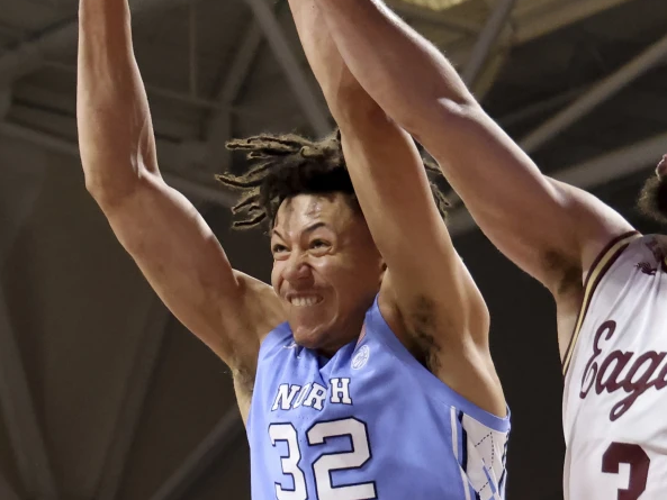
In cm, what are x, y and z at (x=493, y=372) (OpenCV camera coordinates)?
(33, 25, 447)

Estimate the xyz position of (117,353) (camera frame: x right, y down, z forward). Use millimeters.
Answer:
(-1852, 887, 18674)

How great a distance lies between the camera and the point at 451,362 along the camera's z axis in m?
4.40

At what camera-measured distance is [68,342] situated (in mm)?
18597

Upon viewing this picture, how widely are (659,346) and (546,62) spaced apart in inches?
569

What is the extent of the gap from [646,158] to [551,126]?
772 millimetres

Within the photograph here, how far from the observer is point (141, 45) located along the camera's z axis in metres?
18.1

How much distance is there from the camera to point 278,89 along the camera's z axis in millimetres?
18565

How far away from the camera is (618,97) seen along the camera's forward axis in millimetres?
18696

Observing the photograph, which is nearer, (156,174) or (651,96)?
(156,174)

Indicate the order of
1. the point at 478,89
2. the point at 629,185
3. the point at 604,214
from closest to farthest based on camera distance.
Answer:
the point at 604,214
the point at 478,89
the point at 629,185

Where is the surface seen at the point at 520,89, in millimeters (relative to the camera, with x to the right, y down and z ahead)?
(1622, -1397, 18870)

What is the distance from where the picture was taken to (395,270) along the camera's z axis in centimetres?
440

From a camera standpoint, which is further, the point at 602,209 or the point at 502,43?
the point at 502,43

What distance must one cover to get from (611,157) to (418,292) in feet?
36.6

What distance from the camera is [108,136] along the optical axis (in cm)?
491

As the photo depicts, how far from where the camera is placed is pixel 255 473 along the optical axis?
14.6 feet

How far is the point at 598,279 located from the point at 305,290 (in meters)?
0.65

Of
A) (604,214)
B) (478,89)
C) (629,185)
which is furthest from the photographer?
(629,185)

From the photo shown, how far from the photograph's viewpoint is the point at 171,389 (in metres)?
18.9

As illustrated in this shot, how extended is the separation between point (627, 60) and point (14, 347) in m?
5.67

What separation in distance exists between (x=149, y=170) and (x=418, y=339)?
2.83 ft

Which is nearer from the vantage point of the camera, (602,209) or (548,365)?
(602,209)
